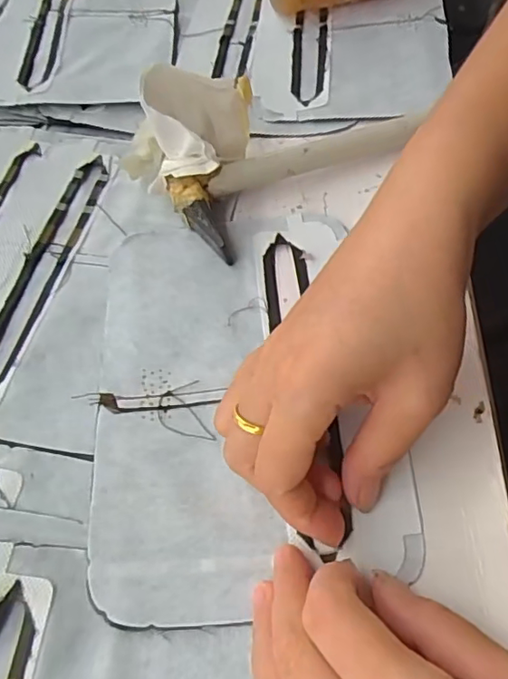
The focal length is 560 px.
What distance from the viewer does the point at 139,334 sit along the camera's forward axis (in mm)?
278

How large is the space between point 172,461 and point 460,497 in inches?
4.69

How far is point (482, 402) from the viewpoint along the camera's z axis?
0.792 feet

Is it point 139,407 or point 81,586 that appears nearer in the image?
point 81,586

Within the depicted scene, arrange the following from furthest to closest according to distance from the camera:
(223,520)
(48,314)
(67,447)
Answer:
(48,314), (67,447), (223,520)

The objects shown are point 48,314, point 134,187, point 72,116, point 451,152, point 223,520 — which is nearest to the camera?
point 451,152

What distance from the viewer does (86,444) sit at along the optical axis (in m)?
0.25

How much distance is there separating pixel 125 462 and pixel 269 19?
1.129 feet

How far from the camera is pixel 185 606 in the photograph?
0.21 meters

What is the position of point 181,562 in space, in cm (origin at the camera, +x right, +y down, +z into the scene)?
(-2.8, 8.7, 22.0)

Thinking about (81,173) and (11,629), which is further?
(81,173)

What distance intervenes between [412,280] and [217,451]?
111 mm

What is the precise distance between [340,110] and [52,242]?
0.629 ft

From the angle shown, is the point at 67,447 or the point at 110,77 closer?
the point at 67,447

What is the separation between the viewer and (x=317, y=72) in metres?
0.38

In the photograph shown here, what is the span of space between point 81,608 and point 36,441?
0.08 metres

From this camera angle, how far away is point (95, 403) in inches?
10.18

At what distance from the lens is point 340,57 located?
1.236 ft

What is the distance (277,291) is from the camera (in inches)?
11.44

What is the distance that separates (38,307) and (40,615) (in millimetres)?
150

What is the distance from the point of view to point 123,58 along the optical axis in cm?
38.9

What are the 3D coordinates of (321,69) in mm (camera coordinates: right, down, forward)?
(45, -180, 374)

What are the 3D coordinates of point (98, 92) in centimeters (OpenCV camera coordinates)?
(-10.4, -16.5, 37.2)
